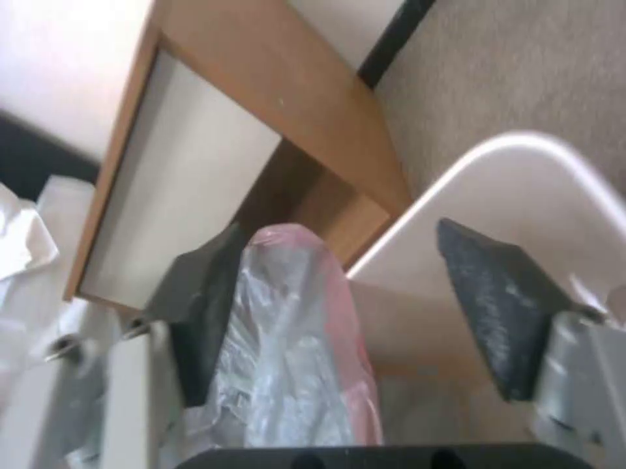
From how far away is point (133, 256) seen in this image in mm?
477

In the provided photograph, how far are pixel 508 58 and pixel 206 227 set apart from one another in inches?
19.99

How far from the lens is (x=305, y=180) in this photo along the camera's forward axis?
2.486ft

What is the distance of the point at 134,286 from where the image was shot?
0.517m

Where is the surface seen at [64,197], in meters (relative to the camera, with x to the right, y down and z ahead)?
(-0.528, -0.062, 0.664)

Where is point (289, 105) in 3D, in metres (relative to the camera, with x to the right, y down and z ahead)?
(-0.031, -0.128, 0.415)

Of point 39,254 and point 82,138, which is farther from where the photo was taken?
point 82,138

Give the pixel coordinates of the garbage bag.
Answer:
(293, 352)

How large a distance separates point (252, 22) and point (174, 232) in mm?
257

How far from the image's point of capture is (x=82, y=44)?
601 mm

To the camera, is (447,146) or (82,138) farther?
(82,138)

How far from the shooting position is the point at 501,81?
1.622 feet

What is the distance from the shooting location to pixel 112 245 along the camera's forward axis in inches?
18.03

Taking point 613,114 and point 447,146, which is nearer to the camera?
point 613,114

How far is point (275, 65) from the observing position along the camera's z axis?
0.443 m

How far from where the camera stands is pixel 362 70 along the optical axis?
0.720m

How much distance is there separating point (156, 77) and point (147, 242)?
207 millimetres

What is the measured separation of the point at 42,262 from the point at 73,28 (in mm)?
330
